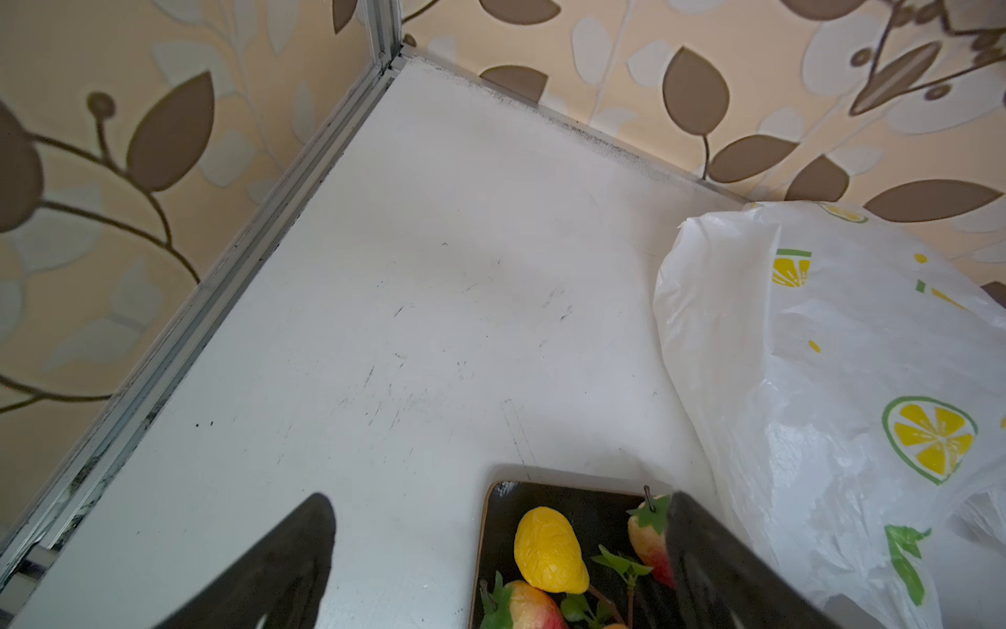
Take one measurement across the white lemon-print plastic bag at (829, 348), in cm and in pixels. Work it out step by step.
True span ≈ 37.0 cm
Edge pixels: (829, 204), (829, 598)
Apparent span = 598 - 204 = 394 px
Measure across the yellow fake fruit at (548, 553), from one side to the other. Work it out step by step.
True span ≈ 5.0 cm
Edge pixels: (517, 563), (578, 544)
Apparent span = sqrt((578 - 517)^2 + (563 - 544)^2) = 64 px
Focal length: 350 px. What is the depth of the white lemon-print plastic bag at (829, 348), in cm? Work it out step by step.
Distance = focal length * true span / apparent span = 350 * 37.0 / 394 = 32.9 cm
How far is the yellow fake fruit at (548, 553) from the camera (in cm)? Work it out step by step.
Distance = focal length * true span / apparent span = 350 * 5.0 / 64 = 27.3 cm
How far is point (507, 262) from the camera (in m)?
0.416
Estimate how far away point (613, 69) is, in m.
0.461
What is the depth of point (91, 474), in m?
0.296
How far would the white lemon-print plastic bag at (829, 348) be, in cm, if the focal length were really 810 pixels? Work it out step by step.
Distance = focal length * true span / apparent span = 810 * 37.0 / 394 = 76.1 cm
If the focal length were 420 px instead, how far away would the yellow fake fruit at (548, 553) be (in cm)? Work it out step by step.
Distance = focal length * true span / apparent span = 420 * 5.0 / 64 = 32.8 cm
